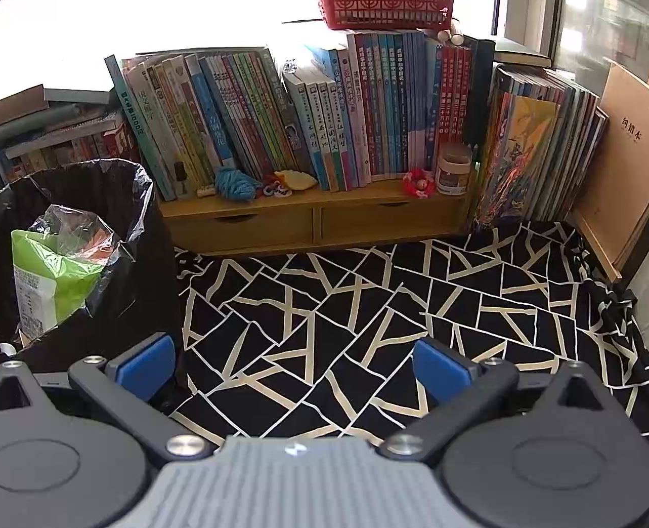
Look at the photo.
Input: What's the 3D distance the black bag near column 134, row 278 to the point at column 537, row 59?
Output: 60.1 cm
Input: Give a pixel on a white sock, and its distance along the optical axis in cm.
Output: I don't see the white sock anywhere in the frame.
Input: Along the viewing direction, how far away is the red basket?
Output: 41.1 cm
Input: Find the distance between the point at column 564, row 294 and the point at column 255, row 430.
Output: 48.8 cm
Input: Which is closer to the camera if you compare the wooden drawer shelf near column 317, row 222 and the point at column 162, row 241?
Output: The point at column 162, row 241
Input: what depth is the green-and-white snack bag at
Output: 25.9 cm
